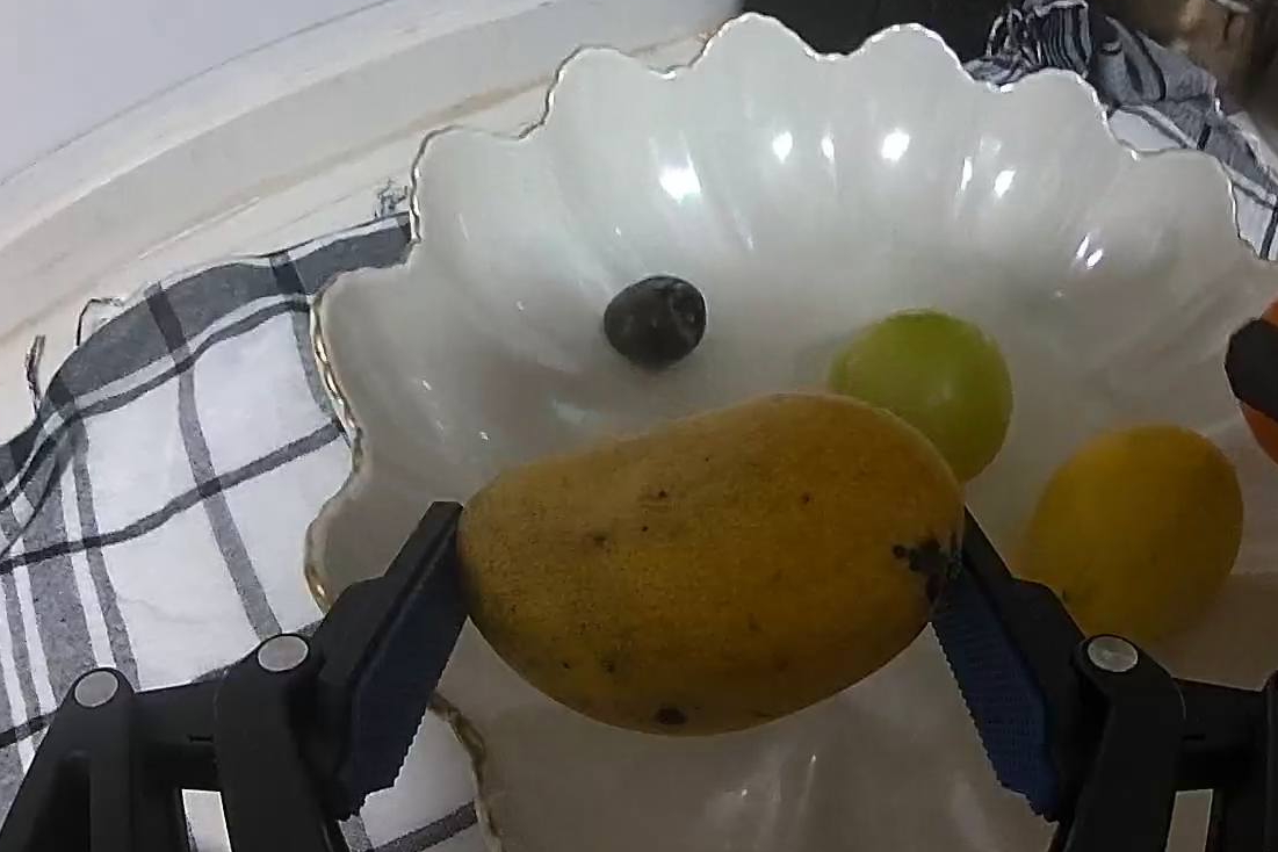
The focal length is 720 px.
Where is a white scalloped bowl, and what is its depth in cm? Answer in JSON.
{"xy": [822, 141], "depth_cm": 24.7}
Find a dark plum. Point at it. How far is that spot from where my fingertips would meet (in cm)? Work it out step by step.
Where the fingertips would meet: pixel (695, 510), depth: about 13.1 cm
Dark plum: pixel (656, 320), depth: about 20.3 cm
Ahead = object depth - fingertip depth = 20.3 - 13.1 = 7.2 cm
Right of the fingertips: about -1.1 cm
Down from the fingertips: about -3.6 cm
Distance = sqrt(ahead^2 + right^2 + down^2) = sqrt(7.2^2 + (-1.1)^2 + (-3.6)^2) = 8.1 cm
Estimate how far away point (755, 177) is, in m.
0.244
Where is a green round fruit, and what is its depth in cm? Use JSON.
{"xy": [921, 390], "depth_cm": 16.4}
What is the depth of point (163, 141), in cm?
23.5
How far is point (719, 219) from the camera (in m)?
0.240
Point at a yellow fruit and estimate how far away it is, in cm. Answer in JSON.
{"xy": [1135, 529], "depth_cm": 13.1}
